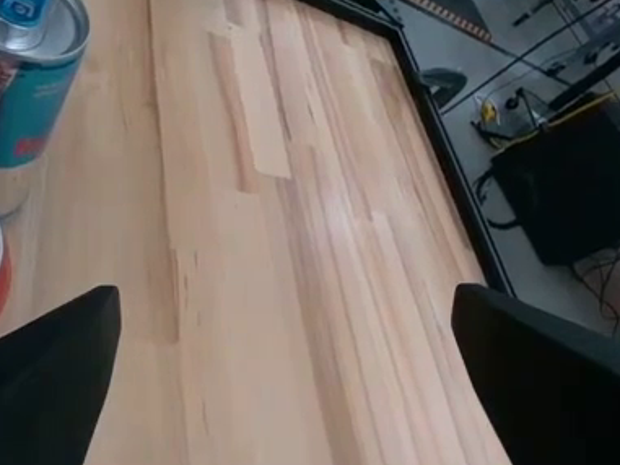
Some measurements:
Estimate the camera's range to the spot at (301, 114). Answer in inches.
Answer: 22.5 in
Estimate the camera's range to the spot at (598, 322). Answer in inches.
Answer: 101.4 in
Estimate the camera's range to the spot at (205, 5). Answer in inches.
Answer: 22.2 in
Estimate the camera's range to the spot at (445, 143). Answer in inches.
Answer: 27.8 in
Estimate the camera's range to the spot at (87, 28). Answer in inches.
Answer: 7.7 in
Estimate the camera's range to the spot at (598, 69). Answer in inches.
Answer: 124.9 in
